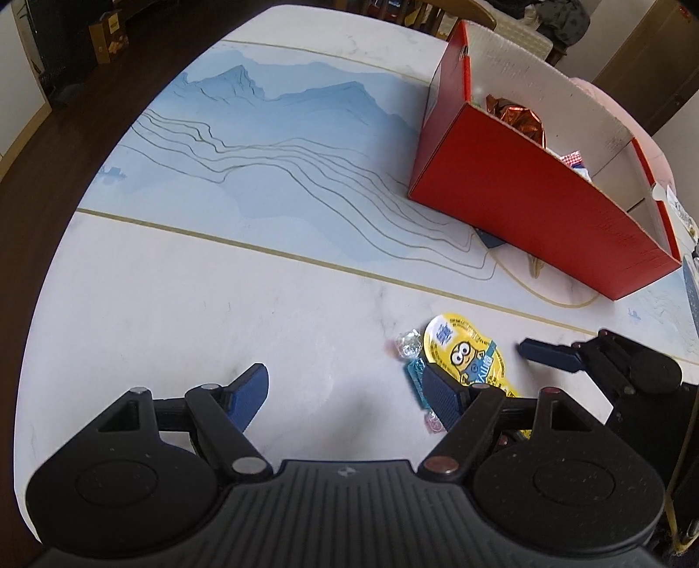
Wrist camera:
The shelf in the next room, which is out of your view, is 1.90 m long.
The copper foil wrapper at <520, 116>: how much farther than pixel <272, 353>? Measure in cm. Return JSON. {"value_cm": 8.5}
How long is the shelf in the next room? 1.90 m
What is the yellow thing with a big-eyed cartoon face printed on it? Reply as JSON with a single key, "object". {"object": "yellow packet, possibly a wrapped sweet"}
Depth to the packet at <463, 354>, please. Measure in cm. Return JSON. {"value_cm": 21.1}
How far into the scene is the point at <413, 369>, counting from the camera? Measure in cm. Return JSON. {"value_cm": 21.0}
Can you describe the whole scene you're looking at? I'm looking down at a table with a white surface and a pale blue mountain design, with dark wooden flooring beside it. A red box with a white inside sits at the upper right, holding a few shiny wrapped items. My black gripper is at the bottom of the view, next to a yellow packet with a cartoon face and a small twist-wrapped item, and there's another black device at the right.
Tell me the distance from the viewpoint to pixel <363, 446>. Measure in cm. Return JSON. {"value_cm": 19.0}
